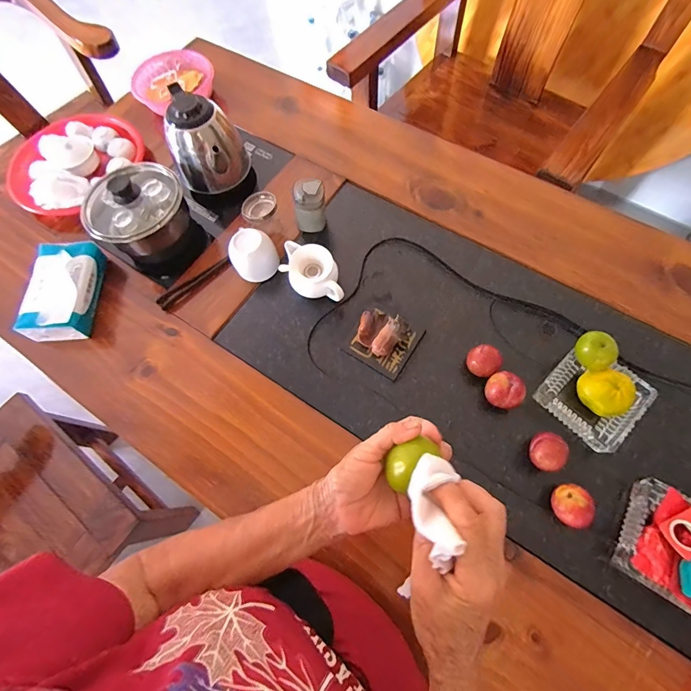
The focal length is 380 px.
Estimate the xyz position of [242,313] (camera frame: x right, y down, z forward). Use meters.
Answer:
(-0.172, -0.055, 0.647)

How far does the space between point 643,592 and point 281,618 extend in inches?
17.37

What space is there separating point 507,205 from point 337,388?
0.457m

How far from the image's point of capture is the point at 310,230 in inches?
26.67

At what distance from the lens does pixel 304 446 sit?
1.874 feet

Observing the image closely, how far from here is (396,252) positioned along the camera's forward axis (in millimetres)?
681

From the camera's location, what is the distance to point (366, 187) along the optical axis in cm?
72.6

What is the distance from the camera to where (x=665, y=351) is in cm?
56.6

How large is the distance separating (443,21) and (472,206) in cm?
99.6

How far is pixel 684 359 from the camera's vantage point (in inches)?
21.98

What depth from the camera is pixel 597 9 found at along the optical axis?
1.075 m

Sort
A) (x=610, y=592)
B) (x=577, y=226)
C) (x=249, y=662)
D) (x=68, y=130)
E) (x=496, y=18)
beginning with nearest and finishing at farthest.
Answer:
(x=249, y=662) → (x=610, y=592) → (x=577, y=226) → (x=68, y=130) → (x=496, y=18)

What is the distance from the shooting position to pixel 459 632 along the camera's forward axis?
0.867ft

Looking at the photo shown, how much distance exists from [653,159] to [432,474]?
1580mm

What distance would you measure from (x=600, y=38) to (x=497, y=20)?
332mm

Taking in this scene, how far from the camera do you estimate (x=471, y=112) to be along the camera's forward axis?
140.3cm

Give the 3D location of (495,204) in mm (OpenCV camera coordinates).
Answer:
(279, -263, 686)

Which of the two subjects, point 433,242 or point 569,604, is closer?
point 569,604

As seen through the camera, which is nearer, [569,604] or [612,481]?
[569,604]

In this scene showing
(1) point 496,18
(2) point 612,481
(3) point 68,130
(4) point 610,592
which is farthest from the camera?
(1) point 496,18

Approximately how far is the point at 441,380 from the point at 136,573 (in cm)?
43.6

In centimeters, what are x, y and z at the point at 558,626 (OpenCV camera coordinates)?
(25.3, 33.2, 45.9)
